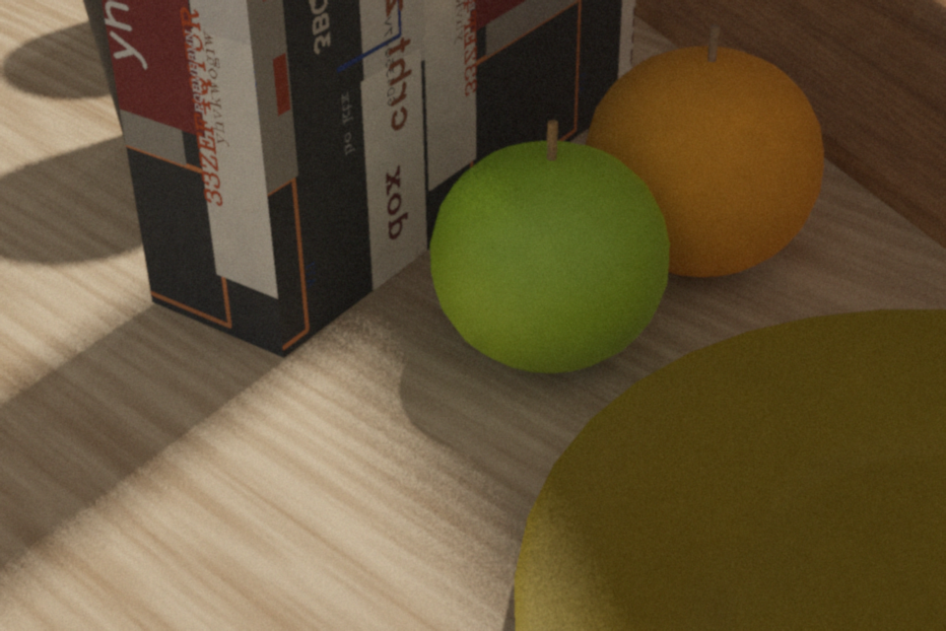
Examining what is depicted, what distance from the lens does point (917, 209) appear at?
17.27 inches

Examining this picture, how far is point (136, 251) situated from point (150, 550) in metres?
0.135

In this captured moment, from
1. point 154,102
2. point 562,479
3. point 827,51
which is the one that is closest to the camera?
point 562,479

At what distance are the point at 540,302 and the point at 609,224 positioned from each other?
1.01 inches

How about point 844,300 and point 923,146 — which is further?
point 923,146

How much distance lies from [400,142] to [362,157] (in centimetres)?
1.8

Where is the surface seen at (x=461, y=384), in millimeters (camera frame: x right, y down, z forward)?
(-3, 18, 376)

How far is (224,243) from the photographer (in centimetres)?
37.6

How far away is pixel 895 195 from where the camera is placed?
448mm

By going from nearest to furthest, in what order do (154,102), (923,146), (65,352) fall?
(154,102) < (65,352) < (923,146)

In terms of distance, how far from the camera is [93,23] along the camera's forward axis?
1.466 ft

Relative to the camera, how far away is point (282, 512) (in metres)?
0.335

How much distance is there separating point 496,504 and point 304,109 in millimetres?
111

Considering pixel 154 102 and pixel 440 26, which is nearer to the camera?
pixel 154 102

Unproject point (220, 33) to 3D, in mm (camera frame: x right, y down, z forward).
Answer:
(-61, -68, 337)

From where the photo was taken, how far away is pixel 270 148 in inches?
13.85

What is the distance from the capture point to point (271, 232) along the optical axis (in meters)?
0.363

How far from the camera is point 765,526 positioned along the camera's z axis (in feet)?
1.061

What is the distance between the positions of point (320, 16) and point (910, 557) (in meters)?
0.191

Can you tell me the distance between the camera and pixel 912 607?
30.2 centimetres

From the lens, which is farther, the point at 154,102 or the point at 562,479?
the point at 154,102

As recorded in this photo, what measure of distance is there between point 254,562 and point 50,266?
15.0 centimetres

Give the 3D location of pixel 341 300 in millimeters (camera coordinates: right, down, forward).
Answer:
(-37, -4, 400)
